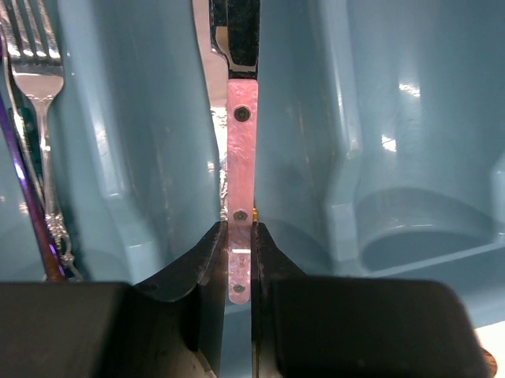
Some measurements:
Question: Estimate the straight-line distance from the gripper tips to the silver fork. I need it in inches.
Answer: roughly 6.2 in

